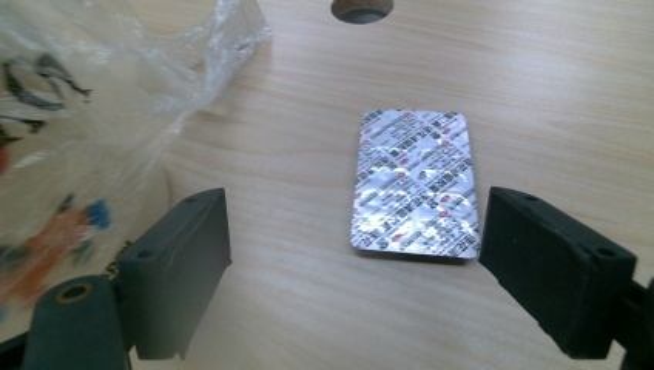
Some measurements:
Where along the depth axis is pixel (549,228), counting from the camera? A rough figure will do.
approximately 0.07 meters
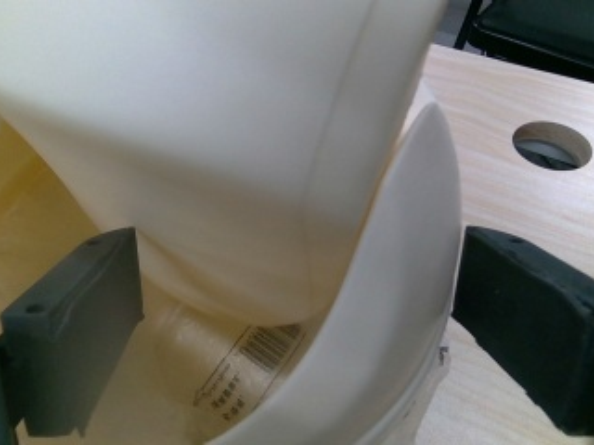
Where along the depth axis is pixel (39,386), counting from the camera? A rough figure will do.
approximately 0.06 meters
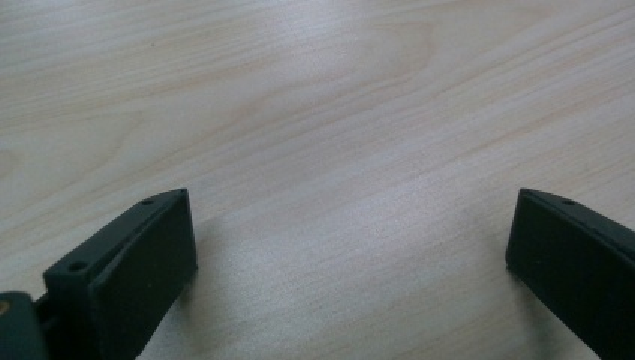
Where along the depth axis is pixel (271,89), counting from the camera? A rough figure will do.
approximately 0.13 meters
